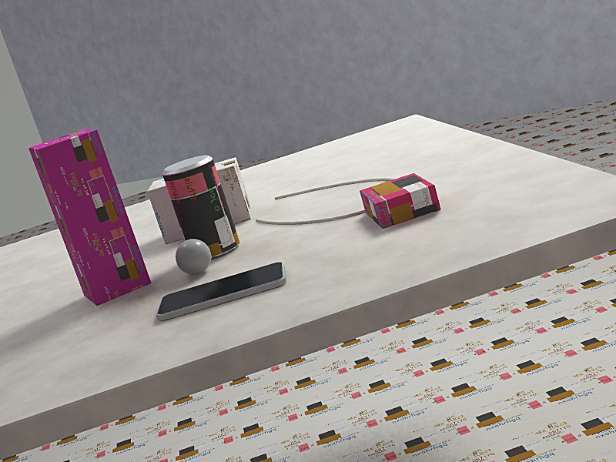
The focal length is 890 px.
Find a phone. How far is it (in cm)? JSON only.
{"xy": [222, 291], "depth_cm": 94.9}
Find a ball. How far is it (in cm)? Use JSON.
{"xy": [193, 256], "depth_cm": 104.8}
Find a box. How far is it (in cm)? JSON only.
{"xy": [90, 215], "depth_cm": 105.0}
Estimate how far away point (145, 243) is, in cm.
131.1
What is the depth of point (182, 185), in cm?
108.8
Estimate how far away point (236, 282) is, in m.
0.964
